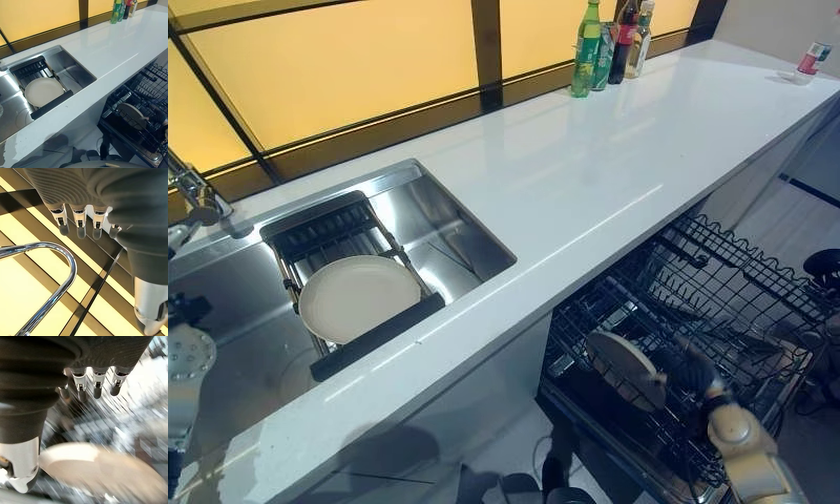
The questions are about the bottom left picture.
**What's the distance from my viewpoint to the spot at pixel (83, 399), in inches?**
approximately 7.2 inches

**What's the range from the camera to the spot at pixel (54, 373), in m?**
approximately 0.058 meters

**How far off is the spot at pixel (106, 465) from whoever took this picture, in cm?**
approximately 16.7 centimeters

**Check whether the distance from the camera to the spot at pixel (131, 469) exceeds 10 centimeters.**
yep

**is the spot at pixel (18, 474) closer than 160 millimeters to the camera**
yep

